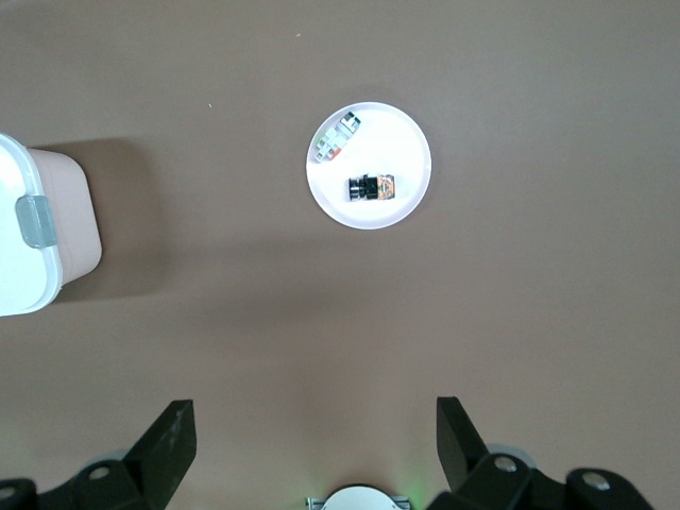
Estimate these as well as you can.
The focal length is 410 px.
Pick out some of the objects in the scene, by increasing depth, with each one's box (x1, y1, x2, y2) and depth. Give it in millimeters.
white plastic container: [0, 133, 102, 317], 523 mm
white round plate: [306, 102, 431, 230], 608 mm
small bottle: [348, 174, 395, 201], 618 mm

